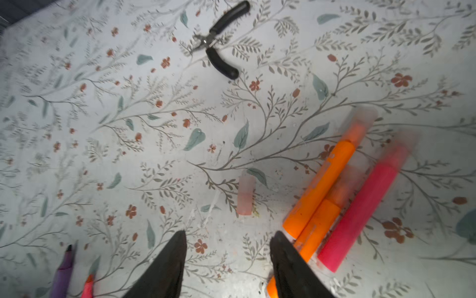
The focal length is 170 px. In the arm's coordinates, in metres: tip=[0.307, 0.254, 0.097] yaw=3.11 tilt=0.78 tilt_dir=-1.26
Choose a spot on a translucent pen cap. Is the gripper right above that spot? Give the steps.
Translucent pen cap: pixel (366, 115)
Spot straight below the gripper: (253, 219)
Gap right in the picture ≈ 0.107 m
Gap up in the picture ≈ 0.086 m
Picture right, in the arm's axes = (cos(yaw), sin(yaw)) = (cos(3.11), sin(3.11)) = (-1.000, 0.032)
Picture up, in the arm's axes = (-sin(yaw), cos(yaw)) = (-0.032, -1.000)
Move = gap right * picture right + gap up * picture up = 0.107 * (-1.000, 0.032) + 0.086 * (-0.032, -1.000) = (-0.110, -0.083) m
Target = tip + move = (0.307, 0.254) + (-0.110, -0.083) = (0.197, 0.171) m
Length of the move = sqrt((-0.110)^2 + (-0.083)^2) = 0.138 m
Lined up (within 0.02 m)? 0.138 >= 0.02, so no
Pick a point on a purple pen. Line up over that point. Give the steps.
Purple pen: pixel (60, 286)
Spot straight below the gripper: (253, 219)
Gap right in the picture ≈ -0.254 m
Gap up in the picture ≈ -0.085 m
Picture right, in the arm's axes = (cos(yaw), sin(yaw)) = (cos(3.11), sin(3.11)) = (-1.000, 0.032)
Picture up, in the arm's axes = (-sin(yaw), cos(yaw)) = (-0.032, -1.000)
Move = gap right * picture right + gap up * picture up = -0.254 * (-1.000, 0.032) + (-0.085) * (-0.032, -1.000) = (0.257, 0.077) m
Target = tip + move = (0.307, 0.254) + (0.257, 0.077) = (0.564, 0.331) m
Length of the move = sqrt(0.257^2 + 0.077^2) = 0.268 m
Lined up before the move (within 0.02 m)? 0.268 >= 0.02, so no
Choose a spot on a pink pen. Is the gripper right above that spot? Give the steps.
Pink pen: pixel (347, 230)
Spot straight below the gripper: (253, 219)
Gap right in the picture ≈ 0.080 m
Gap up in the picture ≈ -0.003 m
Picture right, in the arm's axes = (cos(yaw), sin(yaw)) = (cos(3.11), sin(3.11)) = (-1.000, 0.032)
Picture up, in the arm's axes = (-sin(yaw), cos(yaw)) = (-0.032, -1.000)
Move = gap right * picture right + gap up * picture up = 0.080 * (-1.000, 0.032) + (-0.003) * (-0.032, -1.000) = (-0.080, 0.006) m
Target = tip + move = (0.307, 0.254) + (-0.080, 0.006) = (0.227, 0.260) m
Length of the move = sqrt((-0.080)^2 + 0.006^2) = 0.080 m
Lined up (within 0.02 m)? 0.080 >= 0.02, so no
